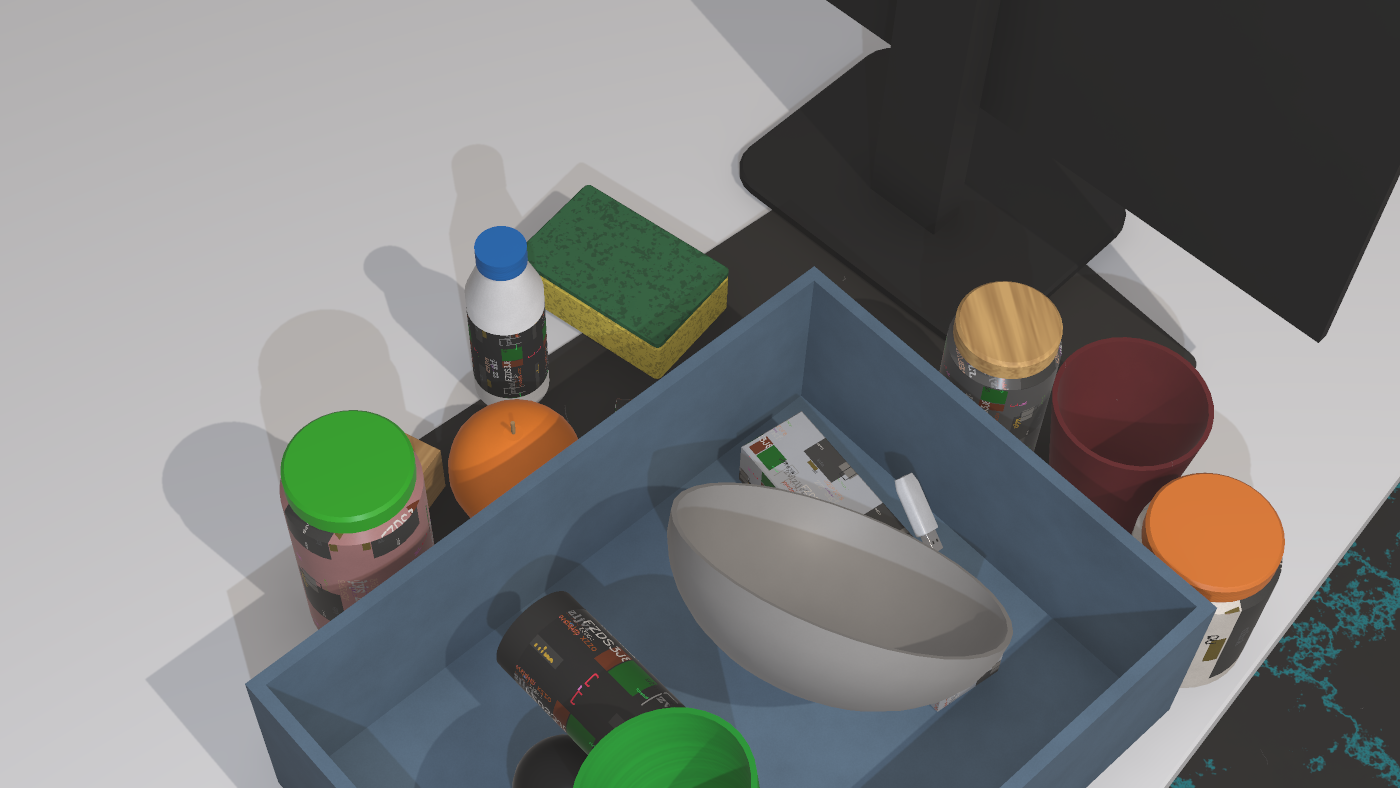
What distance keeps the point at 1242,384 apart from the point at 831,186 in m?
0.294

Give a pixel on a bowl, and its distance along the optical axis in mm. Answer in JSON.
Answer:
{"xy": [833, 591], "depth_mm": 1185}

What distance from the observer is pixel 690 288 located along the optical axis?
1.305 meters

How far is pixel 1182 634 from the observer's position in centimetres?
108.6

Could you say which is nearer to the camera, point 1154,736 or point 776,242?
point 1154,736

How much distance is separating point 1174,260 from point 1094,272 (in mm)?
56

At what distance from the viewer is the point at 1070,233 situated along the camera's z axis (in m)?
1.376

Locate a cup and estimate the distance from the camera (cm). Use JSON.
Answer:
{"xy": [1126, 422], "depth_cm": 126.1}

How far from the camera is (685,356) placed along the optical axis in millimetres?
1325

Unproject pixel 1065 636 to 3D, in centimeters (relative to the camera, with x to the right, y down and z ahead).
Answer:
(21.1, 14.0, 121.6)

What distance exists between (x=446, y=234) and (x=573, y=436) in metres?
0.223

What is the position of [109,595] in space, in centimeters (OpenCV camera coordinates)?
(-34.2, 11.7, 122.2)

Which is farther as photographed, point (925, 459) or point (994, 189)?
point (994, 189)

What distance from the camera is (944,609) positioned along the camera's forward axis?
1.163 metres

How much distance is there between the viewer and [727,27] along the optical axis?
1490 millimetres

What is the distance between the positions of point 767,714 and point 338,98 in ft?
1.783

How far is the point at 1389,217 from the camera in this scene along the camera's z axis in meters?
1.406

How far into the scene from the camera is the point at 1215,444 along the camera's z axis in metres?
1.300

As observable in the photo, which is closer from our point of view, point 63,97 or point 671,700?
point 671,700
